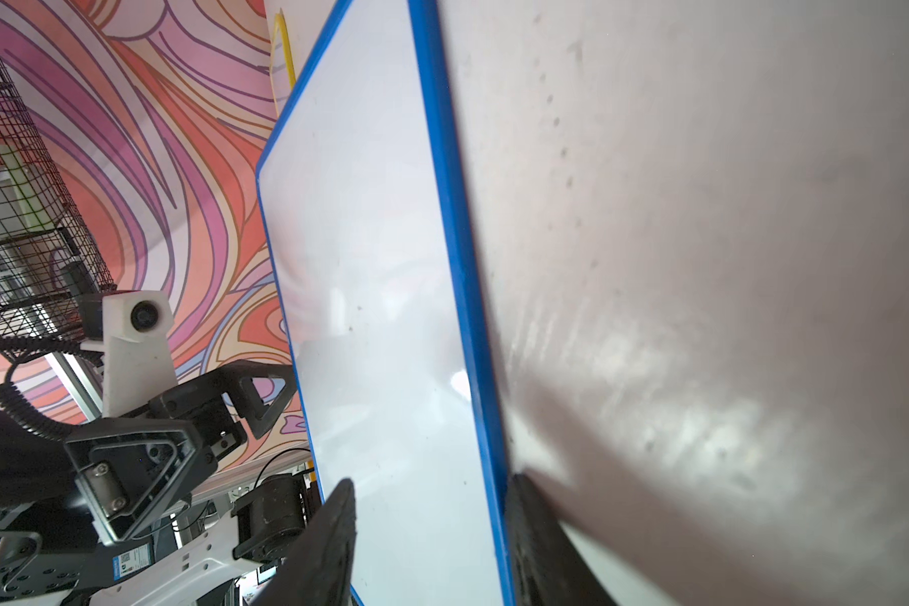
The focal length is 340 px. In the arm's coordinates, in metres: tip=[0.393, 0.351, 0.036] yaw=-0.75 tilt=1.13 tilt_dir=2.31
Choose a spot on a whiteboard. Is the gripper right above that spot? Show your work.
Whiteboard: pixel (361, 184)
Where the gripper would land: (493, 472)
Offset right in the image: about -0.070 m
Offset up in the image: about 0.073 m
Image right, in the arm's axes = (cos(yaw), sin(yaw)) = (cos(-0.75), sin(-0.75)) = (0.732, -0.682)
Image up, in the arm's axes = (-sin(yaw), cos(yaw)) = (0.682, 0.732)
Move = offset right * image right + offset up * image up = -0.070 * (0.732, -0.682) + 0.073 * (0.682, 0.732) = (-0.001, 0.101) m
Goal = tip + move = (0.393, 0.351) + (-0.001, 0.101) = (0.392, 0.452) m
Length of the move = sqrt((-0.001)^2 + 0.101^2) = 0.101 m
Lined up (within 0.02 m)? 0.101 >= 0.02, so no
